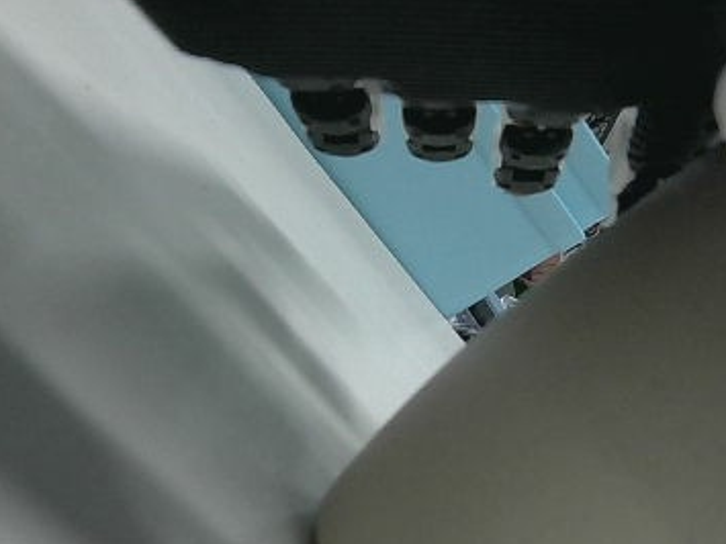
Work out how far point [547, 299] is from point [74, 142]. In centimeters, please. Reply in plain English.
Best guess: 11.1 centimetres.
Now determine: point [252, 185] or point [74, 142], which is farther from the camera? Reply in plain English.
Point [252, 185], it's more distant.
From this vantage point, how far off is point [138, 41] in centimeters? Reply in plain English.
Estimated at 30.6 centimetres.
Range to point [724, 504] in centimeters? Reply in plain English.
10.7 centimetres.
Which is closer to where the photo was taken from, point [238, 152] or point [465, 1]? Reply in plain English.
That would be point [465, 1].
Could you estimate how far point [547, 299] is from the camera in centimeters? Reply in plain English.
I'd say 12.5 centimetres.
